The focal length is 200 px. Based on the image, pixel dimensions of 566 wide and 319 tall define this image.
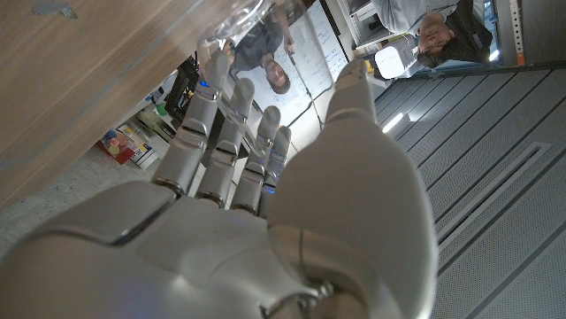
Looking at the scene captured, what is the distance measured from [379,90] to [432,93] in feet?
2.29

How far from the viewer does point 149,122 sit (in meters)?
1.06

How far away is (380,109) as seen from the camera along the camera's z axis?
8.517 ft

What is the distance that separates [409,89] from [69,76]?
10.020 ft

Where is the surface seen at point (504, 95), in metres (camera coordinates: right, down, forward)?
(1.875, -0.530, 1.634)

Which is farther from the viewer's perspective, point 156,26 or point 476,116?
point 476,116

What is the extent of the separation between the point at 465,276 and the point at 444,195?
52.9 centimetres

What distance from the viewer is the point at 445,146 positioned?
1.66 m

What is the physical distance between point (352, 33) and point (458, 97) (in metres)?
1.26

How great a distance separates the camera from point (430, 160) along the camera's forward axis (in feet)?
5.44

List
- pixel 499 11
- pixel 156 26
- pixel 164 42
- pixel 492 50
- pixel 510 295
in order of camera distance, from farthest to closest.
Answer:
pixel 492 50 → pixel 499 11 → pixel 510 295 → pixel 164 42 → pixel 156 26

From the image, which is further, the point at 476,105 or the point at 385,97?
the point at 385,97

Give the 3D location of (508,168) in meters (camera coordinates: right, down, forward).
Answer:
(1.485, 0.027, 1.274)

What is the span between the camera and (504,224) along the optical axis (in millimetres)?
1107

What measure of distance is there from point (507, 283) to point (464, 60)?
191.1 centimetres

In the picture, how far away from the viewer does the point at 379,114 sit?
2530mm

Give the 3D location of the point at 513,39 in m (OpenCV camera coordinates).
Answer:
(1.873, -0.921, 1.572)

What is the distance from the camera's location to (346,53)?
2.42 m

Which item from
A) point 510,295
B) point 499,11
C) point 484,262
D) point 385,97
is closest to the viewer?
point 510,295

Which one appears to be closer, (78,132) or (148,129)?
(78,132)

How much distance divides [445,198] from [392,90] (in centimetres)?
181.3

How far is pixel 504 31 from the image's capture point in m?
1.58

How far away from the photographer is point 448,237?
1226mm
